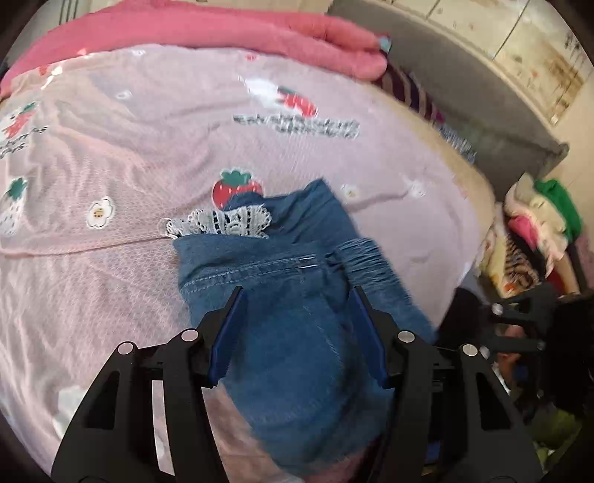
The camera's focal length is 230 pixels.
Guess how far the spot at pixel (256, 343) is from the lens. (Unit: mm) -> 125 mm
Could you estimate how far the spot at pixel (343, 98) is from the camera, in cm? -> 50.7 cm
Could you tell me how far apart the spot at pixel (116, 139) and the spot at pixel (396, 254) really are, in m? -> 0.384 m
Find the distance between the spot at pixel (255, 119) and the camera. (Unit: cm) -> 31.5 cm
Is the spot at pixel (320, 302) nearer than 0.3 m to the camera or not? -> Yes
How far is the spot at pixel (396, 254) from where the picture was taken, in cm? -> 26.9 cm
